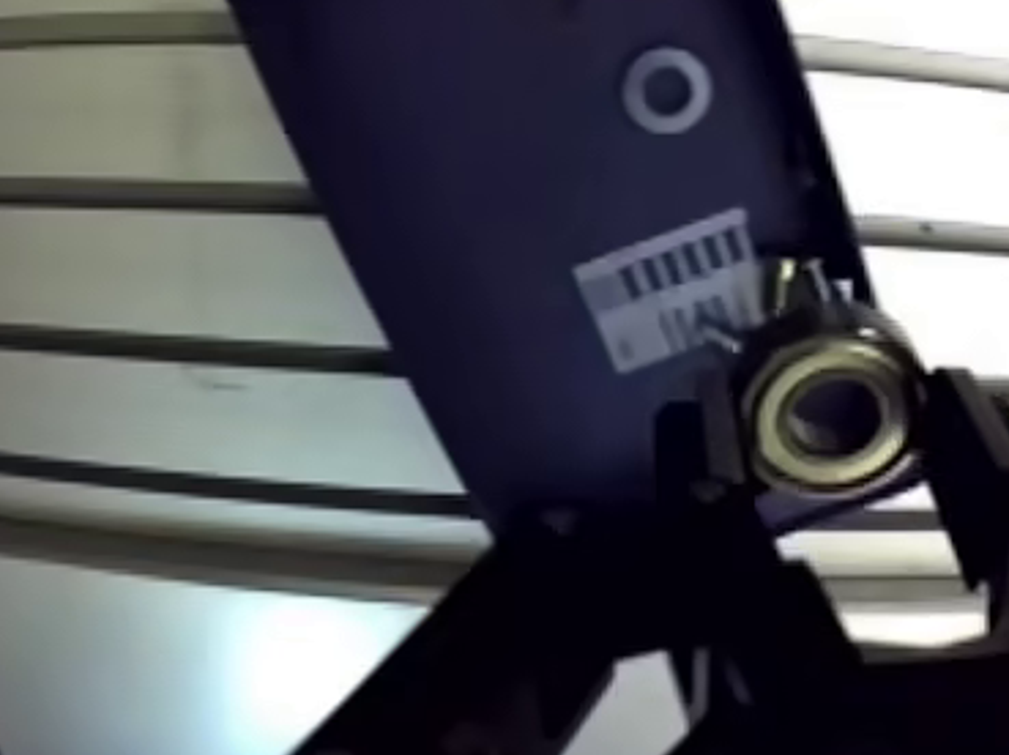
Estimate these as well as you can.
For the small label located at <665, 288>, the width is 4.7 centimetres.
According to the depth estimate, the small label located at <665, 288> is 29.7 centimetres from the camera.
